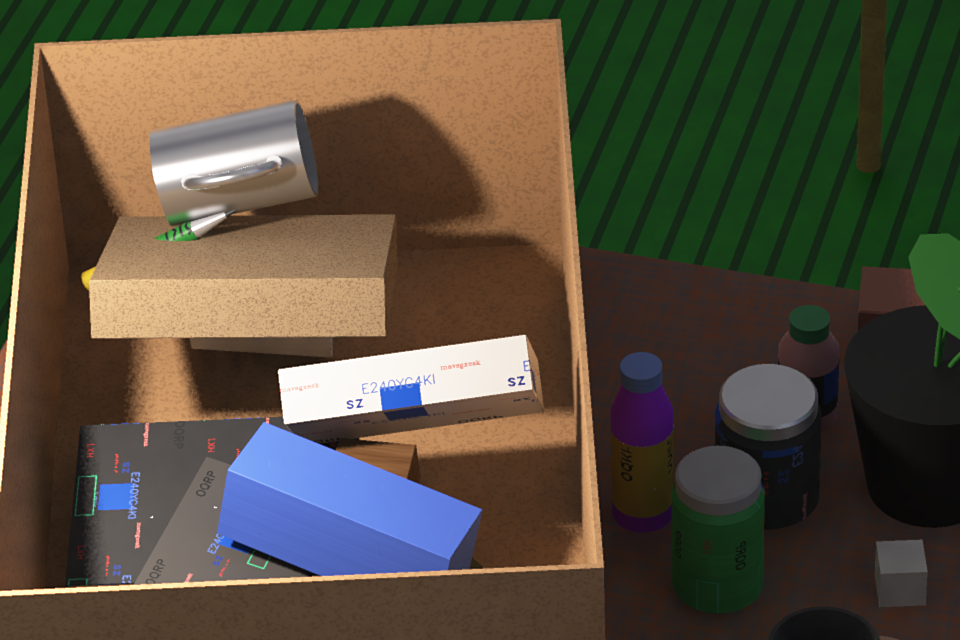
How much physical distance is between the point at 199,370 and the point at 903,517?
0.558 meters

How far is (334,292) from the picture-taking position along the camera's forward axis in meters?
2.833

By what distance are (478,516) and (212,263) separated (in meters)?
0.303

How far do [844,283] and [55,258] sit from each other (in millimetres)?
1574

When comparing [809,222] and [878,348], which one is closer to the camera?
[878,348]

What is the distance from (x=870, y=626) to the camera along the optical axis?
2.680m

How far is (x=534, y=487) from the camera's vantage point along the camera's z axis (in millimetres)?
2947

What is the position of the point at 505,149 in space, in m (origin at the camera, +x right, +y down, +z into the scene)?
(0.020, -0.133, 3.099)

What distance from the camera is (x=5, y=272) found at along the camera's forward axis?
14.829ft

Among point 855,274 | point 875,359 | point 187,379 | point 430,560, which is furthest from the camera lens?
point 855,274

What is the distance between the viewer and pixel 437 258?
10.346 feet

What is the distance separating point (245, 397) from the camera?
3035mm

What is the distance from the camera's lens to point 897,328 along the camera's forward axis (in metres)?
2.893

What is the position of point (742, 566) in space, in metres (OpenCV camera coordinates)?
(0.185, 0.174, 2.811)

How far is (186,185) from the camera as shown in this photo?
2.898 meters

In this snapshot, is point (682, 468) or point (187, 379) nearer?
point (682, 468)

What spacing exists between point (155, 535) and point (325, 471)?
0.527ft
